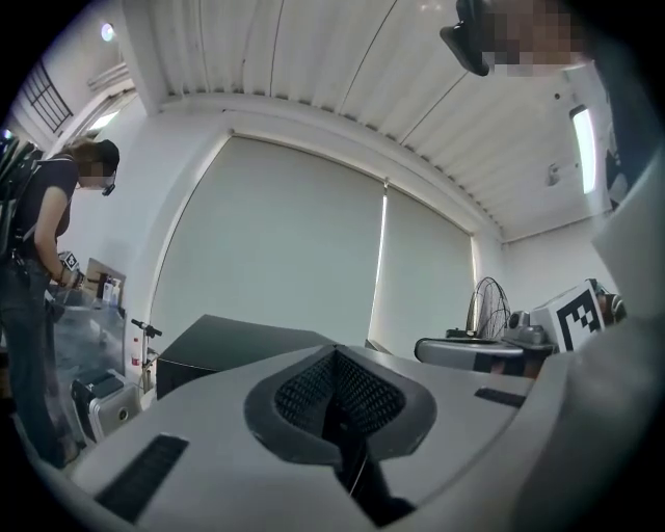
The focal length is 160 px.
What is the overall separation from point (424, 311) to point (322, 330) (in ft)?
3.344

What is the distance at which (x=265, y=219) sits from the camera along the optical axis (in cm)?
109.5

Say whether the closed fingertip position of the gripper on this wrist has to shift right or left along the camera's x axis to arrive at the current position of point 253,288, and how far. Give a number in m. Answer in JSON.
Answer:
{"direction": "left", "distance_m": 0.542}

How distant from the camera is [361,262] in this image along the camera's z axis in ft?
4.140

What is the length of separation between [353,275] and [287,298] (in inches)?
20.99

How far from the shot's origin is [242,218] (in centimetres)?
104.7

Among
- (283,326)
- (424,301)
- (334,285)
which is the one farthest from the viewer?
(424,301)

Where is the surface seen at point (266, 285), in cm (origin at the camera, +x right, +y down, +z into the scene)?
(-44.6, 12.5, 103.3)

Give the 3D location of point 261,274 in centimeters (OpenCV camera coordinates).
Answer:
(-48.4, 5.4, 103.2)

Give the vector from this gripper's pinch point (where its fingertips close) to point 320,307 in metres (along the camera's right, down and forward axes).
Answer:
(-0.086, 0.236, 1.003)

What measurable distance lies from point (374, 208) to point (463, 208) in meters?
1.423

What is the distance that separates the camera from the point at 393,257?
1.360 metres

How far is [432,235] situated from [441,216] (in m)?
0.393

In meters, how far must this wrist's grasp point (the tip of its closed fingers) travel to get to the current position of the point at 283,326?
1.035

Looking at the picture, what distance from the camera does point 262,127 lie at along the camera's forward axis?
1.076 meters

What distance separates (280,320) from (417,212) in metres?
1.729

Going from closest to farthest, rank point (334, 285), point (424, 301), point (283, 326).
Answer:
1. point (283, 326)
2. point (334, 285)
3. point (424, 301)

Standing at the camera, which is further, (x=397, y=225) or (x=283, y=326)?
(x=397, y=225)

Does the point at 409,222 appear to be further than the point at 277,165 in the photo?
Yes

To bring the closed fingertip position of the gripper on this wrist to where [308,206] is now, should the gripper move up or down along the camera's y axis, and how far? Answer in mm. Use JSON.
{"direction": "up", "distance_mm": 544}

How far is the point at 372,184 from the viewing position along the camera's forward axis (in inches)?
56.76

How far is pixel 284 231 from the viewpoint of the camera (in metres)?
1.122

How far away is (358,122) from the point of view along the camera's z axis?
1181mm

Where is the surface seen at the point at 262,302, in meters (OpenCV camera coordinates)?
(-0.470, 0.245, 1.007)

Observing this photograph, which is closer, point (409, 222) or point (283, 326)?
point (283, 326)

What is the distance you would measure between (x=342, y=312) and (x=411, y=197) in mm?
1473

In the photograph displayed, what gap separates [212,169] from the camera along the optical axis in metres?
1.017
